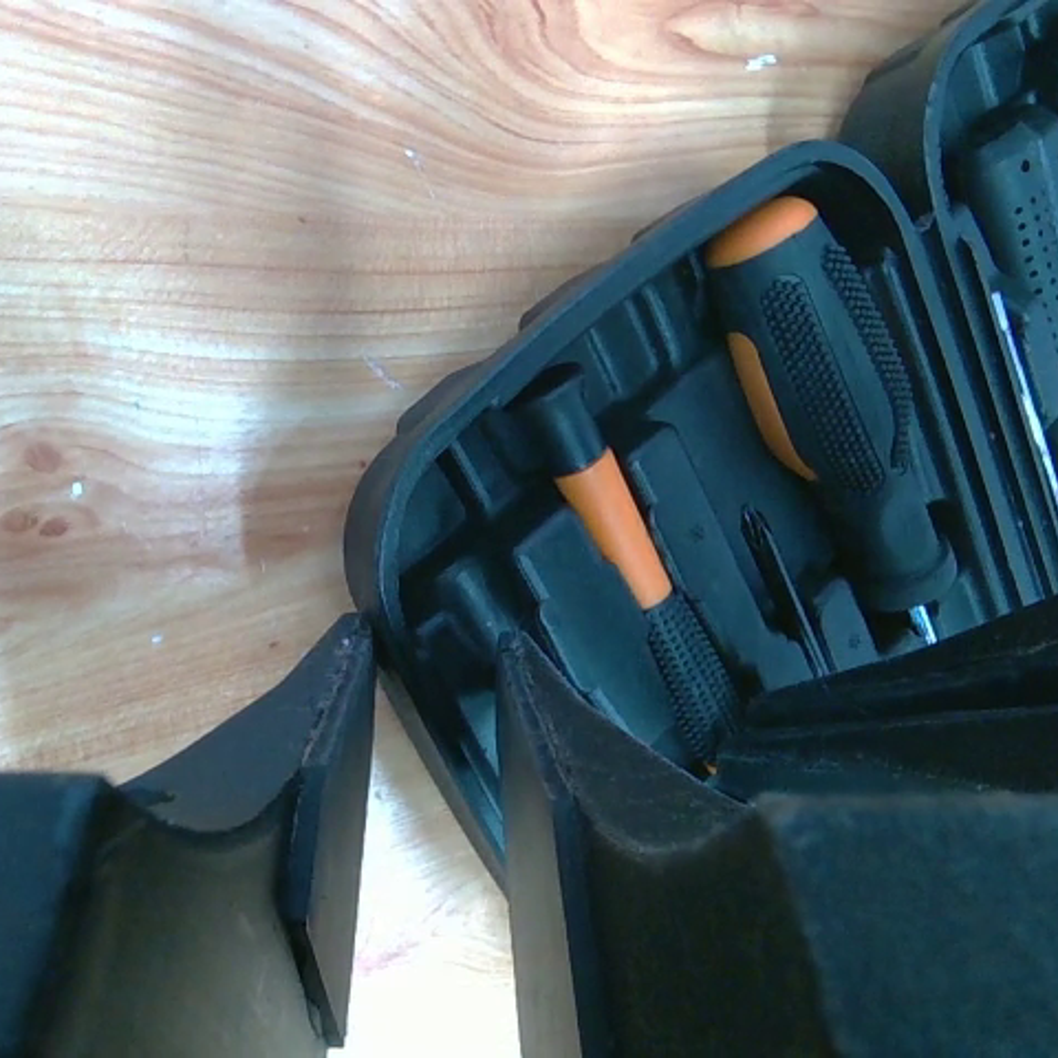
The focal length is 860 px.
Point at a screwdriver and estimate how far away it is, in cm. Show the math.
Location: (814, 353)
Opposite edges: (775, 454), (910, 396)
Size in the image = √((910 − 775)² + (454 − 396)²) = 147 px
True size ≈ 2.9 cm
Depth = focal length × true size / size in the image = 860 × 2.9 / 147 = 17.0 cm
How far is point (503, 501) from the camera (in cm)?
16.0
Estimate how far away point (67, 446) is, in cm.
13.8
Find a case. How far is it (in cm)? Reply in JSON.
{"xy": [1001, 111], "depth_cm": 22.2}
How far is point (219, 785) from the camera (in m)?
0.077
